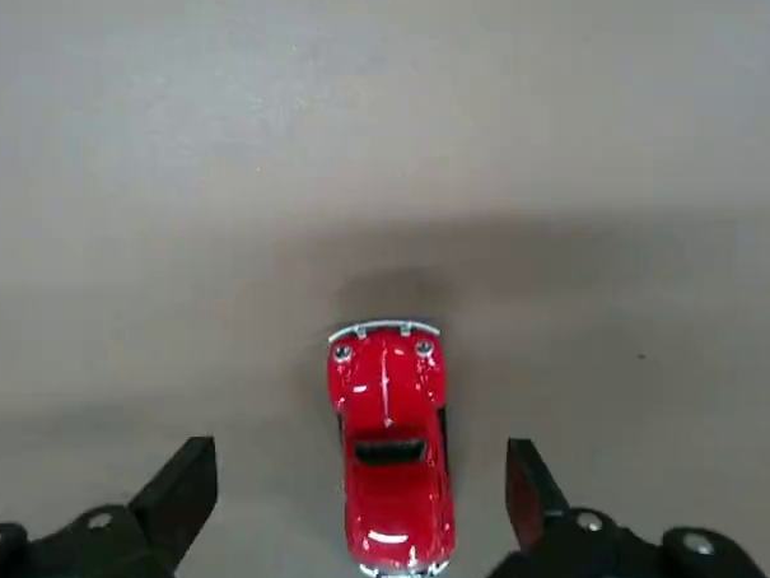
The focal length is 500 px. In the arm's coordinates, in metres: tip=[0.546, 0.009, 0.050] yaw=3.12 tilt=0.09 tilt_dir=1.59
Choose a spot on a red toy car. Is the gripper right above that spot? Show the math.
Red toy car: pixel (388, 444)
Where the gripper would land: (368, 412)
Gap right in the picture ≈ 0.007 m
Gap up in the picture ≈ -0.011 m
Picture right, in the arm's axes = (cos(yaw), sin(yaw)) = (cos(3.12), sin(3.12)) = (-1.000, 0.022)
Picture up, in the arm's axes = (-sin(yaw), cos(yaw)) = (-0.022, -1.000)
Move = gap right · picture right + gap up · picture up = 0.007 · (-1.000, 0.022) + (-0.011) · (-0.022, -1.000) = (-0.007, 0.011) m
New position = tip + move = (0.546, 0.009) + (-0.007, 0.011) = (0.539, 0.020) m
Distance to move = √((-0.007)² + 0.011²) = 0.013 m
Lined up (within 0.02 m)? 0.013 < 0.02, so yes
